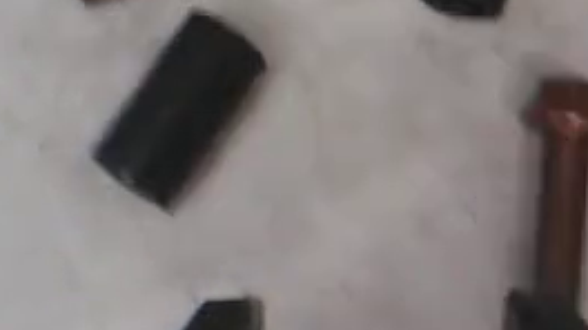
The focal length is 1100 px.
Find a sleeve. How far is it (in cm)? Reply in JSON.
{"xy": [181, 108], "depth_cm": 19.6}
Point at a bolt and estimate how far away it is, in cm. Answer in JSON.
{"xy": [569, 186], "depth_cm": 21.5}
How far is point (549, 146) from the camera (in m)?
0.217
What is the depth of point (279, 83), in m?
0.216
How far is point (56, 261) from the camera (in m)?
0.202
